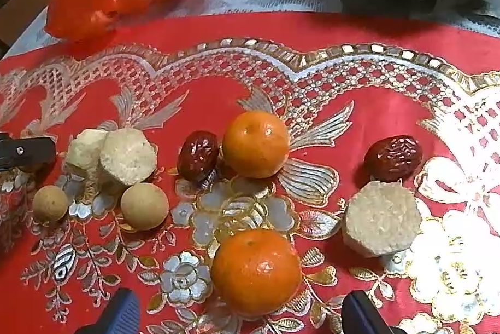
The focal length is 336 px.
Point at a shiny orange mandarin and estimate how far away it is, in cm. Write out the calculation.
Position in the image: (256, 271)
Edges: (217, 295), (293, 247)
Size in the image = √((293 − 217)² + (295 − 247)²) = 90 px
Physical size ≈ 3.4 cm
Distance from the camera = focal length × physical size ÷ size in the image = 336 × 3.4 ÷ 90 = 12.7 cm
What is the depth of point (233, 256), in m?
0.12
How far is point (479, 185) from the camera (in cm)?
13.3
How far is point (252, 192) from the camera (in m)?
0.17
